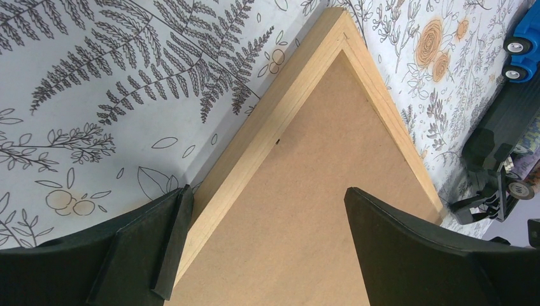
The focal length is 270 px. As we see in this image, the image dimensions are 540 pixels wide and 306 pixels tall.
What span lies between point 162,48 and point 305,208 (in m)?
0.142

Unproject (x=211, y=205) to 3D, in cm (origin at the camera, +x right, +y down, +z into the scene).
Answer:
(-3.3, 2.7, 14.8)

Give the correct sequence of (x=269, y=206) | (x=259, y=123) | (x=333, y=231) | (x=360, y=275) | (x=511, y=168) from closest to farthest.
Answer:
(x=259, y=123), (x=269, y=206), (x=333, y=231), (x=360, y=275), (x=511, y=168)

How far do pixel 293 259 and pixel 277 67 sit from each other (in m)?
0.152

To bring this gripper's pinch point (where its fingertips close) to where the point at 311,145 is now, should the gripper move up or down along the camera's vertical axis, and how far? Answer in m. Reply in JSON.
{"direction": "up", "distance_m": 0.026}

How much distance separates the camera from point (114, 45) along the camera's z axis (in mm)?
106

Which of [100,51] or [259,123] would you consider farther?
[259,123]

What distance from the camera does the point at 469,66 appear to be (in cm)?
30.2

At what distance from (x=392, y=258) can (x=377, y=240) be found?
0.012 meters

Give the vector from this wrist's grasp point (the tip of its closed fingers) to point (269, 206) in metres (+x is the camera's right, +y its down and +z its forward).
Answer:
(0.001, 0.015, 0.032)

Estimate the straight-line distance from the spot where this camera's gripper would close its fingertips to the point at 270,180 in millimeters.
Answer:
24

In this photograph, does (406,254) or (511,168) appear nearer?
(406,254)

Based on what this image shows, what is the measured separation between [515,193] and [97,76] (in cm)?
58.3

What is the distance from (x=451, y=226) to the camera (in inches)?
20.87

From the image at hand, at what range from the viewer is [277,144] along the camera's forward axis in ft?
0.545

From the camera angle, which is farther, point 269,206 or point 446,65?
point 446,65

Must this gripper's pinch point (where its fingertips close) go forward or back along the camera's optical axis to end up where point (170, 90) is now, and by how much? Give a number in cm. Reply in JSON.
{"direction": "back", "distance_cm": 2.5}

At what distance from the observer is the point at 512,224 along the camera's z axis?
0.841 metres

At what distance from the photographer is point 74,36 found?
9.7 centimetres

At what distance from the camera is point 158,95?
12.2 cm

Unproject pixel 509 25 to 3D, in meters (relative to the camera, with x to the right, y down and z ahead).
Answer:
(0.280, -0.153, 0.320)

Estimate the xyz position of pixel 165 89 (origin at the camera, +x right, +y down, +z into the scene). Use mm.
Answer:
(-48, -30, 123)

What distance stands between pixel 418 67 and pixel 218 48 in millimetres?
193

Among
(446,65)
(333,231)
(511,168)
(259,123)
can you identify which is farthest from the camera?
(511,168)

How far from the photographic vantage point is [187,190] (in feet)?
0.476

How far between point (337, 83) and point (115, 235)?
5.84 inches

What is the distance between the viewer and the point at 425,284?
0.241 feet
